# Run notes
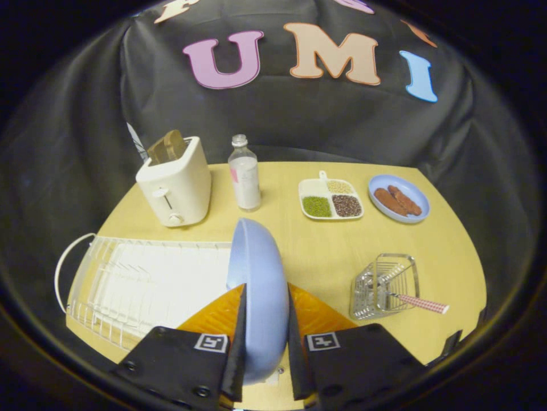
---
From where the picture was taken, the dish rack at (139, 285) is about 27.0 cm away.
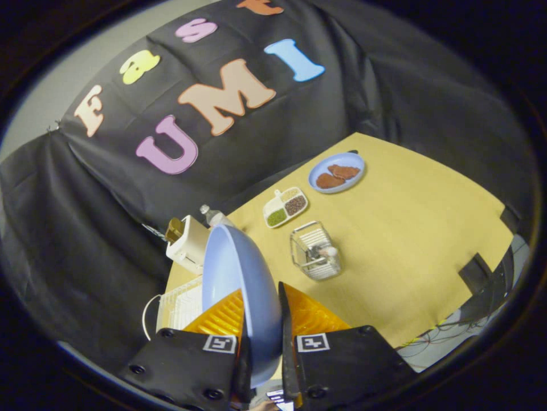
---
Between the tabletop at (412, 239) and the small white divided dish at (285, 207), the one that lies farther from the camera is the small white divided dish.
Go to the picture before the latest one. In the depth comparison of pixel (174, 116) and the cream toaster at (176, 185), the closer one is the cream toaster at (176, 185).
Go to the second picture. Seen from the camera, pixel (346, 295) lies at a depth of 31.8 cm.
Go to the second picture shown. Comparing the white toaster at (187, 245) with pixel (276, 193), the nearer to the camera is the white toaster at (187, 245).
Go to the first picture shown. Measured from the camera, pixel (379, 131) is 58.6 cm away.
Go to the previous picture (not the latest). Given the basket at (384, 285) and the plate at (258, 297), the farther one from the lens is the basket.
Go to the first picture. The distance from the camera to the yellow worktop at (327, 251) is 35.0 cm.
